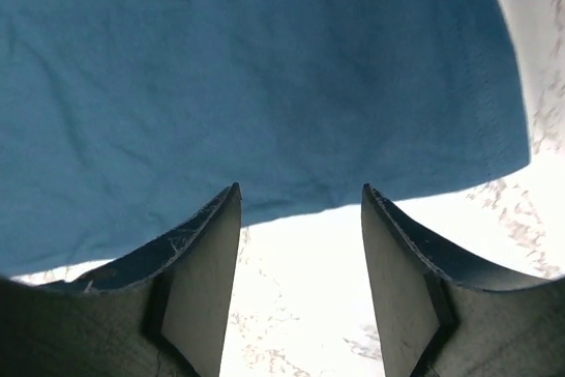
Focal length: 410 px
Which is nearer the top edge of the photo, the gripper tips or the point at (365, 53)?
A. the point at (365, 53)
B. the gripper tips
A
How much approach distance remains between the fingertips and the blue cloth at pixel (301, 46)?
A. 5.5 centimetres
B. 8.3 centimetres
A
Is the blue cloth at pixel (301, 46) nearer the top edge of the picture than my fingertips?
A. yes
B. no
A
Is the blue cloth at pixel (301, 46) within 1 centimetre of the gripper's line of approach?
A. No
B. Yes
A
